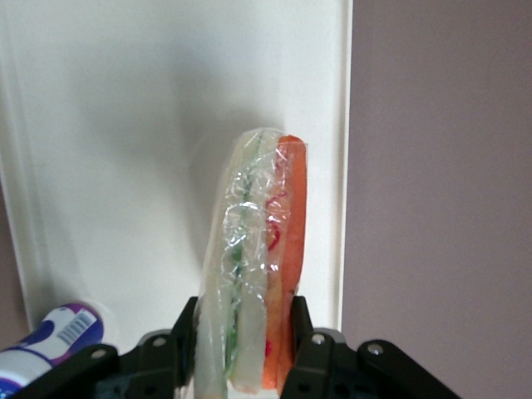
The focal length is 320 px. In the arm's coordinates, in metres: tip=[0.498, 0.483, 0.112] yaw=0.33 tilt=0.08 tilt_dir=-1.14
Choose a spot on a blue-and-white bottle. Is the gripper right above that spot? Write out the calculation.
Blue-and-white bottle: pixel (50, 342)
Spot straight below the gripper: (249, 309)
Error right in the picture ≈ -0.152 m
Error up in the picture ≈ -0.062 m
Picture right, in the arm's axes = (cos(yaw), sin(yaw)) = (cos(0.33), sin(0.33)) = (0.946, 0.324)
Picture up, in the arm's axes = (-sin(yaw), cos(yaw)) = (-0.324, 0.946)
Move = error right × picture right + error up × picture up = -0.152 × (0.946, 0.324) + (-0.062) × (-0.324, 0.946) = (-0.124, -0.108) m
Target = tip + move = (0.498, 0.483) + (-0.124, -0.108) = (0.374, 0.375) m
Distance to move = √((-0.124)² + (-0.108)²) = 0.164 m
Lined up (within 0.02 m)? 0.164 ≥ 0.02, so no
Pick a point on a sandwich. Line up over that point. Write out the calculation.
Sandwich: pixel (253, 257)
Spot straight below the gripper: (249, 309)
Error right in the picture ≈ 0.004 m
Error up in the picture ≈ 0.030 m
Picture right, in the arm's axes = (cos(yaw), sin(yaw)) = (cos(0.33), sin(0.33)) = (0.946, 0.324)
Picture up, in the arm's axes = (-sin(yaw), cos(yaw)) = (-0.324, 0.946)
Move = error right × picture right + error up × picture up = 0.004 × (0.946, 0.324) + 0.030 × (-0.324, 0.946) = (-0.006, 0.030) m
Target = tip + move = (0.498, 0.483) + (-0.006, 0.030) = (0.492, 0.513) m
Distance to move = √((-0.006)² + 0.030²) = 0.031 m
Already lined up (within 0.02 m)? 0.031 ≥ 0.02, so no
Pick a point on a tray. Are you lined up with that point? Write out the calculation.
Tray: pixel (125, 125)
Spot straight below the gripper: (249, 309)
Error right in the picture ≈ -0.100 m
Error up in the picture ≈ 0.093 m
Picture right, in the arm's axes = (cos(yaw), sin(yaw)) = (cos(0.33), sin(0.33)) = (0.946, 0.324)
Picture up, in the arm's axes = (-sin(yaw), cos(yaw)) = (-0.324, 0.946)
Move = error right × picture right + error up × picture up = -0.100 × (0.946, 0.324) + 0.093 × (-0.324, 0.946) = (-0.125, 0.056) m
Target = tip + move = (0.498, 0.483) + (-0.125, 0.056) = (0.373, 0.539) m
Distance to move = √((-0.125)² + 0.056²) = 0.137 m
Lined up (within 0.02 m)? 0.137 ≥ 0.02, so no
